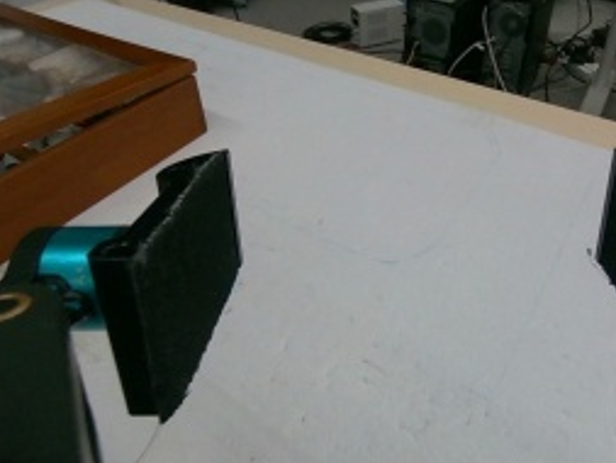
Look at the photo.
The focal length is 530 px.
How far apart are the box seen at <18, 140> and point <551, 52> in real space, point to point? No need to be exact. Write numbers in words. Answer: Two hundred centimetres.
Depth estimate for the box seen at <18, 140>, please. No need to be exact. Write numbers in words. Answer: Thirty-four centimetres.
Say which is nearer to the lens: point <8, 159> or point <305, 15>. Answer: Point <8, 159>.
